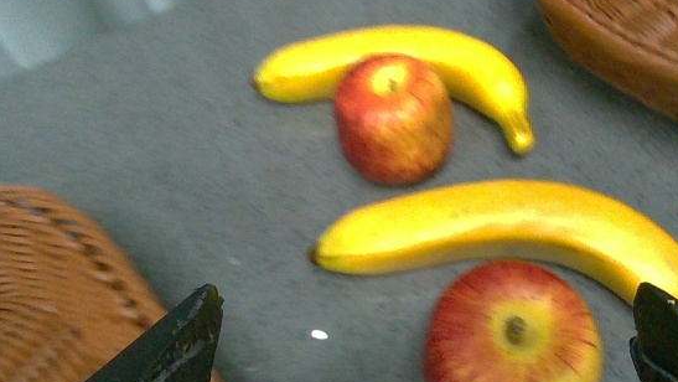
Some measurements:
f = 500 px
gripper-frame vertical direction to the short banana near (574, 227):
Down
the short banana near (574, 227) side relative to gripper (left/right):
Right
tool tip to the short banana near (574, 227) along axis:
12 cm
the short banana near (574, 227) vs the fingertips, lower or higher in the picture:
Higher
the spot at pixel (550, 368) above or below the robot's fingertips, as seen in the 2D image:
Below
